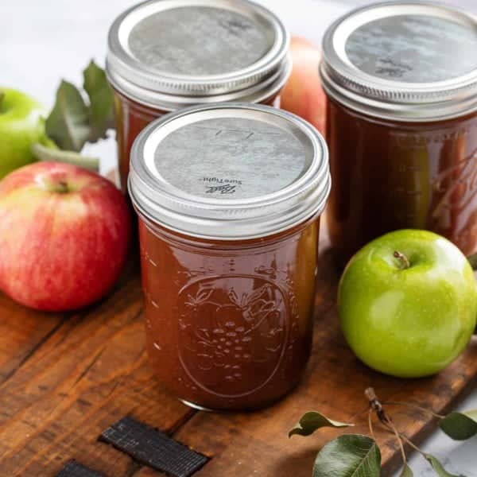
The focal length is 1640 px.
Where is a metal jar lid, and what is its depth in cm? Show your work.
Location: (229, 172)
Endpoints: (130, 173), (327, 170)
Apparent span = sqrt((327 - 130)^2 + (173 - 170)^2) = 197 px
Actual span ≈ 7.6 cm
Depth = focal length * actual span / apparent span = 1640 * 7.6 / 197 = 63.3 cm
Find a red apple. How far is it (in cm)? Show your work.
Location: (305, 85)
Endpoints: (300, 38), (322, 133)
Apparent span = sqrt((322 - 300)^2 + (133 - 38)^2) = 98 px
Actual span ≈ 4.7 cm
Depth = focal length * actual span / apparent span = 1640 * 4.7 / 98 = 78.7 cm
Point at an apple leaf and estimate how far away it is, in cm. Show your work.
Location: (98, 101)
Endpoints: (93, 60), (102, 137)
Apparent span = sqrt((102 - 93)^2 + (137 - 60)^2) = 78 px
Actual span ≈ 3.6 cm
Depth = focal length * actual span / apparent span = 1640 * 3.6 / 78 = 75.7 cm
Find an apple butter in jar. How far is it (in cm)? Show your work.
Location: (229, 249)
Endpoints: (229, 106), (229, 409)
Apparent span = 409 - 106 = 303 px
Actual span ≈ 11.8 cm
Depth = focal length * actual span / apparent span = 1640 * 11.8 / 303 = 63.9 cm
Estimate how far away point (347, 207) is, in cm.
72.2
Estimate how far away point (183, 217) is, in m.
0.612
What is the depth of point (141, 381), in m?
0.684
